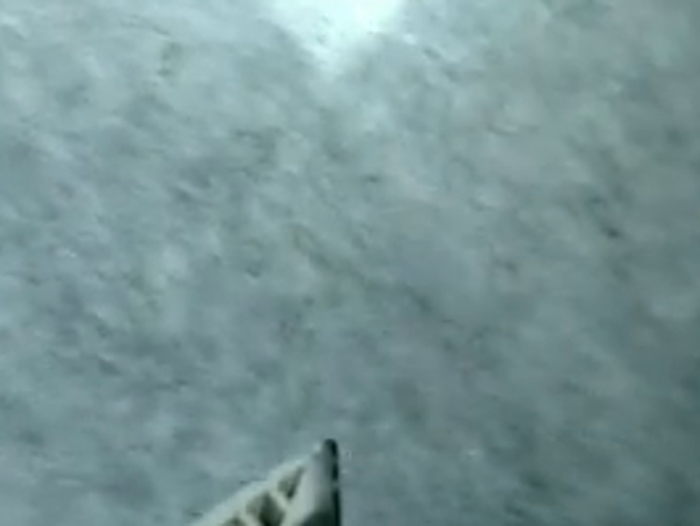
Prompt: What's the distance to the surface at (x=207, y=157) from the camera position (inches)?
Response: 7.7 inches

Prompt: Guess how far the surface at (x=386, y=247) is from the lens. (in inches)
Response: 7.6 inches

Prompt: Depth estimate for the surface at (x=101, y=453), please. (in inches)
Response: 7.1 inches

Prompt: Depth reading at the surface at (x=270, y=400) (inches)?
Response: 7.3 inches

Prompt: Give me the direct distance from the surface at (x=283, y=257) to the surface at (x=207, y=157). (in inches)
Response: 0.8 inches

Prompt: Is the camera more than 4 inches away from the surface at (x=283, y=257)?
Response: yes

